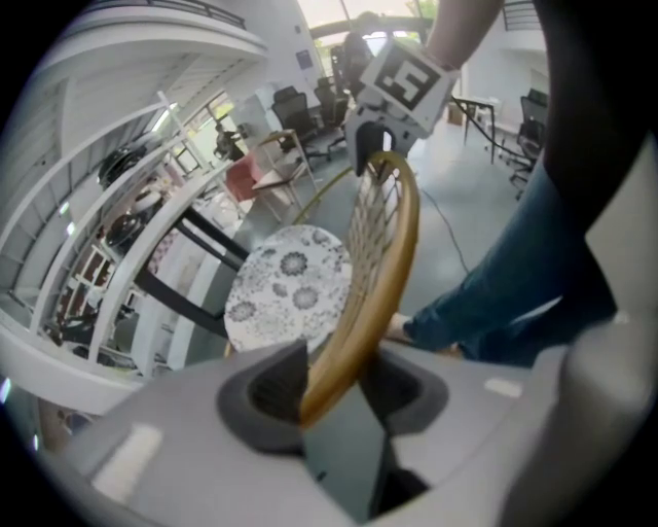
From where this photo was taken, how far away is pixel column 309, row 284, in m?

0.391 metres

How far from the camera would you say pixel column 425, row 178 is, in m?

1.256 metres

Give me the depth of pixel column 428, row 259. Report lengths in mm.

865 millimetres

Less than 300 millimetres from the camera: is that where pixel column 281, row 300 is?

No

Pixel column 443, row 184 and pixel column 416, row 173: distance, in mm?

304 millimetres

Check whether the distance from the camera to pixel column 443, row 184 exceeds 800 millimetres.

Yes

